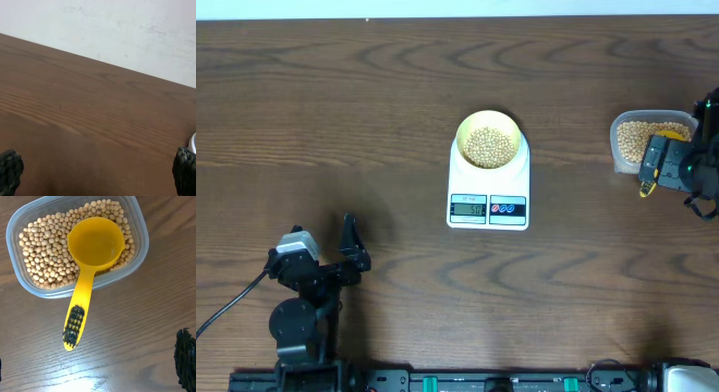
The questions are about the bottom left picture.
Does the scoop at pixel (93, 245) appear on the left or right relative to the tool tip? Right.
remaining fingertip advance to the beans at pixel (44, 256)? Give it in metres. About 0.151m.
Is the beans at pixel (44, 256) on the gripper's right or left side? Left.
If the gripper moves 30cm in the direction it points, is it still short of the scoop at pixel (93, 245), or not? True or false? False.
